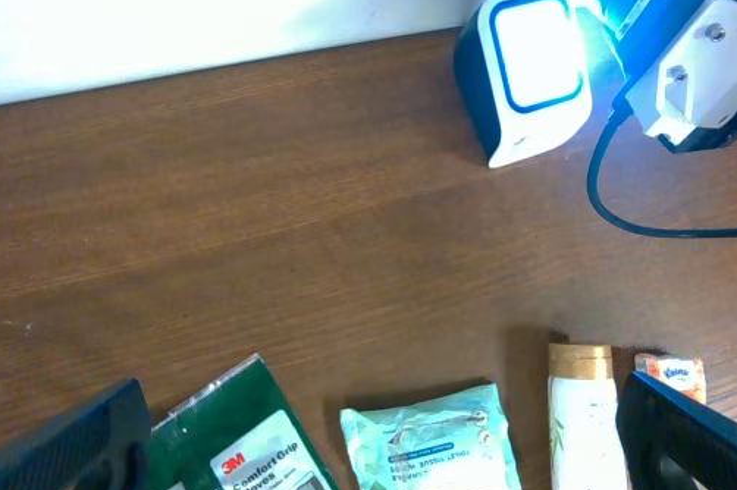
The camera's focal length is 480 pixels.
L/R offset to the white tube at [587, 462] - 15.1 centimeters right
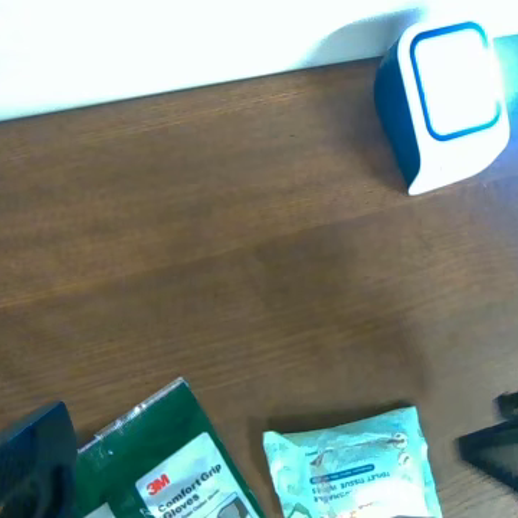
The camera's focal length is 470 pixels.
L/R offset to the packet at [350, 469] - 3.1 centimeters right
